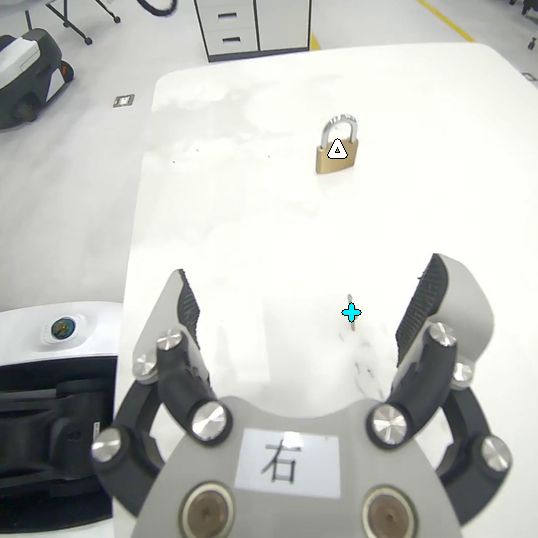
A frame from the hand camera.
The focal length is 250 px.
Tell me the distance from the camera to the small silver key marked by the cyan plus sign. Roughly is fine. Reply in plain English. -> That's 20 centimeters.
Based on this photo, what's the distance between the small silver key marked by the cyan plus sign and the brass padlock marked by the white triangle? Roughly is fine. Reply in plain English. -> 17 centimeters
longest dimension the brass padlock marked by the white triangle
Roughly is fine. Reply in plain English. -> Somewhere around 6 centimeters.
